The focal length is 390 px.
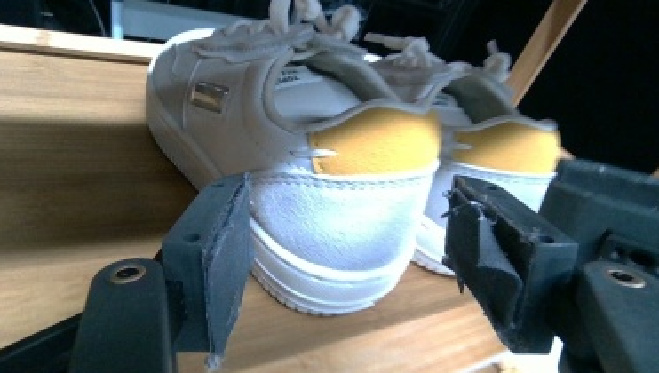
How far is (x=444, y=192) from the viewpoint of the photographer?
5.53 inches

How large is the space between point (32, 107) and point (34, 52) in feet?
0.173

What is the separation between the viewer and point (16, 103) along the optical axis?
0.158 meters

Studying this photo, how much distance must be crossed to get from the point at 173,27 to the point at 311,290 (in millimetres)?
1747

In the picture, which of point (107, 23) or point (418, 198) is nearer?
point (418, 198)

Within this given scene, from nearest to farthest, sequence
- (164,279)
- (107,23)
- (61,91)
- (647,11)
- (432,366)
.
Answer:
(164,279) < (432,366) < (61,91) < (647,11) < (107,23)

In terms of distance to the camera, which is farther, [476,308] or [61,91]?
[61,91]

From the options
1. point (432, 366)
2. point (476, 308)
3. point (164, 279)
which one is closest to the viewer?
point (164, 279)

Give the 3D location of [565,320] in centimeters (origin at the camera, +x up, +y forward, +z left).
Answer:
(-2.4, 6.8, -4.1)

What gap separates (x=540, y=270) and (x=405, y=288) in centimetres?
8.4

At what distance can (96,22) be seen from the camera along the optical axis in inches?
64.63

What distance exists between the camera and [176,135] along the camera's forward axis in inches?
5.71

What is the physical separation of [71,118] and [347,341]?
0.483 feet

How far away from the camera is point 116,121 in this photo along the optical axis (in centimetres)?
17.1

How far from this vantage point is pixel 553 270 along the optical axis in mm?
70

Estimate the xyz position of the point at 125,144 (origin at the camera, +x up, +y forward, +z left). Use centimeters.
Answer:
(1.8, 16.2, 8.8)

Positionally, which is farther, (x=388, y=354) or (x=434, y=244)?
(x=434, y=244)

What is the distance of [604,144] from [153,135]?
1.280 metres

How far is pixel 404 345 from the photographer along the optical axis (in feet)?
0.406

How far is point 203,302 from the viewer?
0.069 metres

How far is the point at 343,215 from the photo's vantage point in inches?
4.18

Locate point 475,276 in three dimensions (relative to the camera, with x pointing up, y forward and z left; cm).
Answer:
(-1.9, 8.3, -3.1)

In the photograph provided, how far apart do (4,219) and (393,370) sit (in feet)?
0.424
